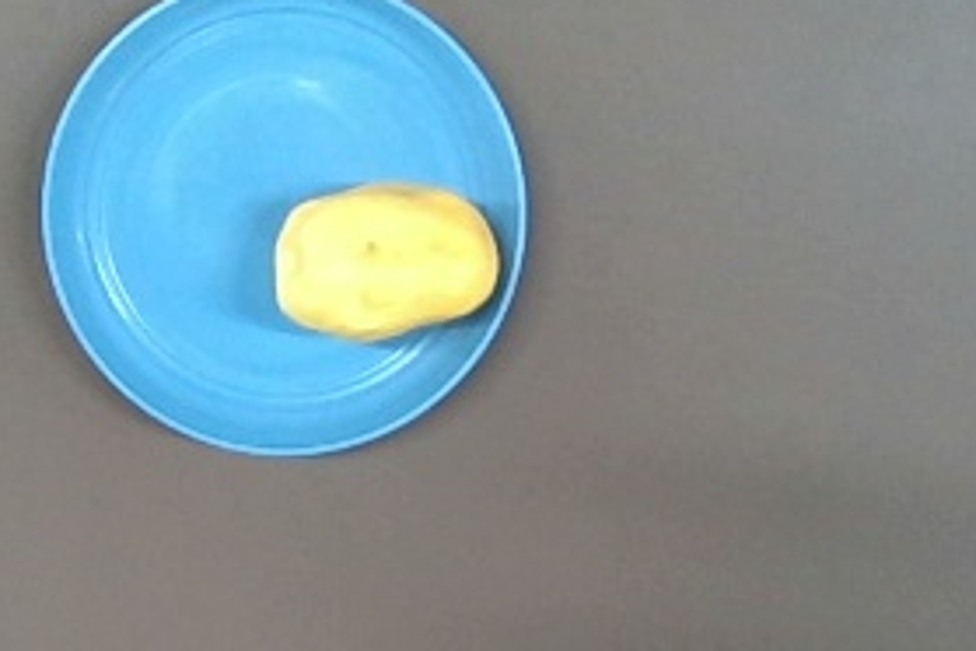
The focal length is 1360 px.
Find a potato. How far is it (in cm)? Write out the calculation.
Pixel: (386, 264)
Opposite edges: (277, 286), (494, 232)
Apparent size = sqrt((494 - 277)**2 + (286 - 232)**2) = 224 px
Physical size ~ 9.1 cm
Distance from the camera = focal length * physical size / apparent size = 1360 * 9.1 / 224 = 55.2 cm
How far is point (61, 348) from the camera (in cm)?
59.7
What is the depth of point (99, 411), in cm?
60.4
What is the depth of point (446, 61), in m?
0.555
